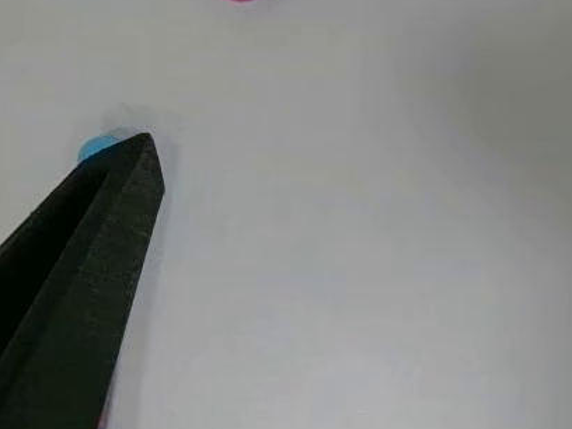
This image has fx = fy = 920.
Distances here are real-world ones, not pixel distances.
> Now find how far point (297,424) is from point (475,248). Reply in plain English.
The segment joining point (475,248) and point (297,424) has a length of 0.083 m.
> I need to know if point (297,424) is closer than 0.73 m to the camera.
Yes.
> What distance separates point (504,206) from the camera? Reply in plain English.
In this image, the depth of point (504,206) is roughly 0.294 m.
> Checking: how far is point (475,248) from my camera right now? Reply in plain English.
The camera sees point (475,248) at a depth of 0.296 m.
